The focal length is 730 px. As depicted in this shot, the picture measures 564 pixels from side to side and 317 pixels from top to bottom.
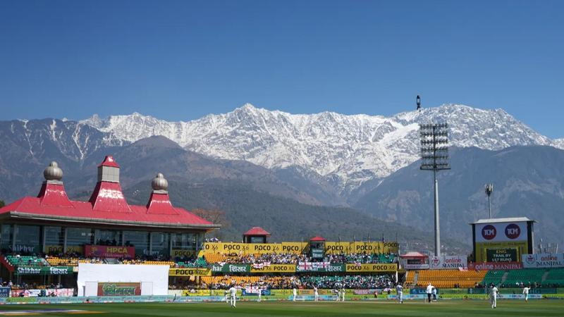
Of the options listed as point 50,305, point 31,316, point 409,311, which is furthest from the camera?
point 50,305

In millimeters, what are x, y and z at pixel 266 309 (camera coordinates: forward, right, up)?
(63281, -1319, -13159)

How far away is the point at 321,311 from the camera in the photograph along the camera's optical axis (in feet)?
199

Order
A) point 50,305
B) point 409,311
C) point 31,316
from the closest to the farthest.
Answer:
point 31,316 → point 409,311 → point 50,305

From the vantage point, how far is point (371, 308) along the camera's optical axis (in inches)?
2667

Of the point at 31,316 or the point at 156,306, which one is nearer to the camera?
the point at 31,316

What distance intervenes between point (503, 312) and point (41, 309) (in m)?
38.4

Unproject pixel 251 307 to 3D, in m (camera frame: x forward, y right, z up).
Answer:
(68.19, -2.88, -13.98)

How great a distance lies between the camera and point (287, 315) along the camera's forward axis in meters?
53.7

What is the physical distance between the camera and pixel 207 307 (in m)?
69.6

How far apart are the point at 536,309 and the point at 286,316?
79.6ft

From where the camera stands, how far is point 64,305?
73.1 metres

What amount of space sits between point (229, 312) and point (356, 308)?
12.7 meters

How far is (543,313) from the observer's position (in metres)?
56.4

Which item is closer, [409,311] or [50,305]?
[409,311]

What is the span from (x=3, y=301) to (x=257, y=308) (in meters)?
30.5

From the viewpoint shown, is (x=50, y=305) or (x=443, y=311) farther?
(x=50, y=305)

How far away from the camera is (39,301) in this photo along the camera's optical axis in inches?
3147

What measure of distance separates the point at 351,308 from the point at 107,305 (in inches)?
1005

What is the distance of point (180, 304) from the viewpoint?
253 feet

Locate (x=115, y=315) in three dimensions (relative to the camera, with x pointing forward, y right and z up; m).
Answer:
(54.00, -12.33, -11.65)

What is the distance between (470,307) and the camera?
222ft

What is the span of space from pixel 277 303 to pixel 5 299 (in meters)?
29.1
